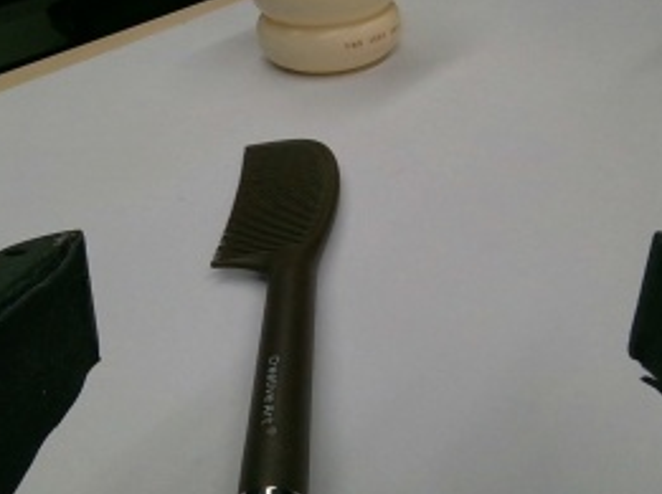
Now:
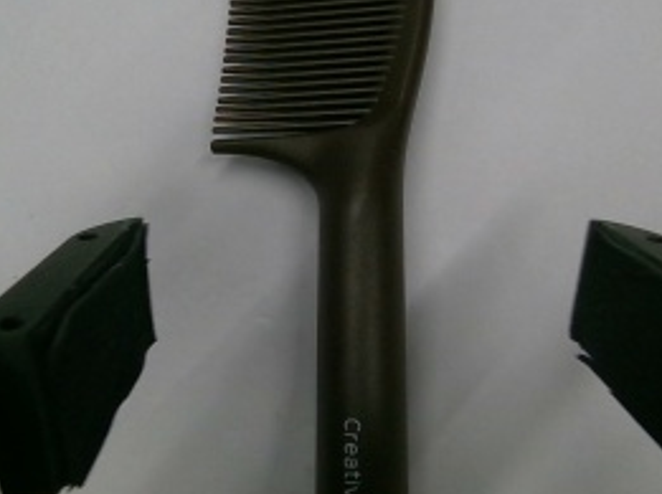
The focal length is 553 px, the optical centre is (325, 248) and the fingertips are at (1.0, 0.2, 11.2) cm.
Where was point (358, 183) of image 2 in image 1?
[289, 268]
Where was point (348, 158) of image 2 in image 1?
[285, 257]
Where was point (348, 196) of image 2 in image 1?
[283, 272]
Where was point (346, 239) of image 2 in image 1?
[279, 289]
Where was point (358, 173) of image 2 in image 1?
[290, 264]
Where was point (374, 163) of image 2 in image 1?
[299, 259]
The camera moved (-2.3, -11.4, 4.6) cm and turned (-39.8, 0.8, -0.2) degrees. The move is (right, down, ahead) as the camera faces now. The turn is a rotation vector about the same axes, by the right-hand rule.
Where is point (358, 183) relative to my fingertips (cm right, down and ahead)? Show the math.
In image 1: (289, 268)
Lens distortion: small
Without the rotation = (289, 268) rotated by (39.8, -0.8, 0.2) degrees = (271, -180)
Parallax in y = -180 - 183 = -363 px
Pixels from centre = -180 - 248 = -428 px
Depth = (focal length * move down - pixels from centre * move ahead) / parallax = (553 * (-11.4) - (-428) * 4.6) / (-363) = (-6304.2 - (-1968.8)) / (-363) = -4335.4 / (-363) = 11.9 cm
Right of the camera = (x - centre x) * depth / focal length = (358 - 325) * 11.9 / 553 = 0.7 cm
Down from the camera = (y - centre y) * depth / focal length = (183 - 248) * 11.9 / 553 = -1.4 cm
From the fingertips = (right, down, depth) - fingertips = (0.7, -1.4, 11.9) - (1.0, 0.2, 11.2) = (-0.3, -1.6, 0.7) cm
Between the fingers? maybe
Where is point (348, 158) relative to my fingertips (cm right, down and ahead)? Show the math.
In image 1: (285, 257)
Lens distortion: small
Without the rotation = (285, 257) rotated by (39.8, -0.8, 0.2) degrees = (265, -198)
Parallax in y = -198 - 158 = -356 px
Pixels from centre = -198 - 248 = -446 px
Depth = (focal length * move down - pixels from centre * move ahead) / parallax = (553 * (-11.4) - (-446) * 4.6) / (-356) = (-6304.2 - (-2051.6)) / (-356) = -4252.6 / (-356) = 11.9 cm
Right of the camera = (x - centre x) * depth / focal length = (348 - 325) * 11.9 / 553 = 0.5 cm
Down from the camera = (y - centre y) * depth / focal length = (158 - 248) * 11.9 / 553 = -1.9 cm
From the fingertips = (right, down, depth) - fingertips = (0.5, -1.9, 11.9) - (1.0, 0.2, 11.2) = (-0.5, -2.1, 0.7) cm
Between the fingers? no
